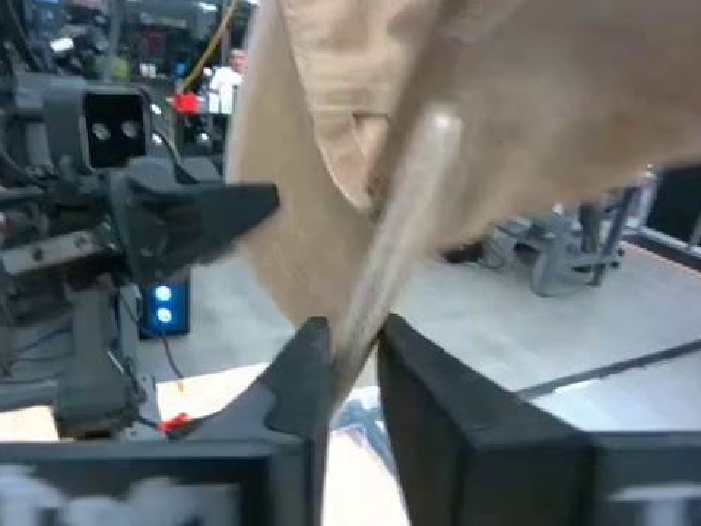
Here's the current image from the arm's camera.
> How far from the camera would you say the surface at (579, 332) is? Reply in plain English.
Roughly 3.007 meters.
> Checking: how far is the surface at (89, 307) from my camera right now? Reply in plain English.
Looks like 0.534 meters.
> Please tell me the depth of the surface at (171, 298) as seen from the camera. Reply in plain English.
2.237 meters.
> The surface at (612, 376) farther than the surface at (82, 472) by? Reply in plain English.
The surface at (612, 376) is farther by 2.589 meters.
> How far apart are the surface at (82, 472) and the surface at (89, 307) in real space, point to point? Reply in plain English.
They're about 0.578 meters apart.
> Taking 0.087 meters as the threshold, is the surface at (281, 215) beyond it from the camera? Write 1 for yes and 0 for no.
1
> What's the depth to the surface at (389, 281)? Reply in plain English.
The camera is 0.094 meters from the surface at (389, 281).
